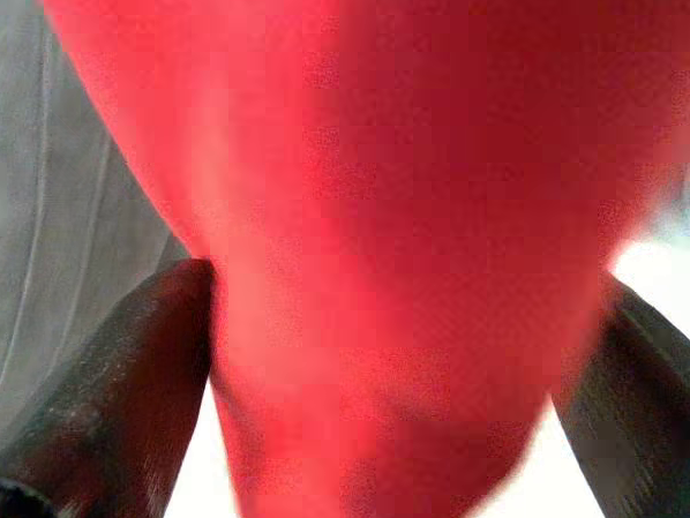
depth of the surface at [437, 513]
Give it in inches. 2.6 inches
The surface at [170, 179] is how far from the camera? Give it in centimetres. 8.6 centimetres
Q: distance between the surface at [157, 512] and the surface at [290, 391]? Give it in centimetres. 2.6 centimetres
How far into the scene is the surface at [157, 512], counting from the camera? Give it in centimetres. 6.8 centimetres
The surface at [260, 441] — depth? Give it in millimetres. 77 millimetres
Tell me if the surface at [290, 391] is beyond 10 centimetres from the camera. no
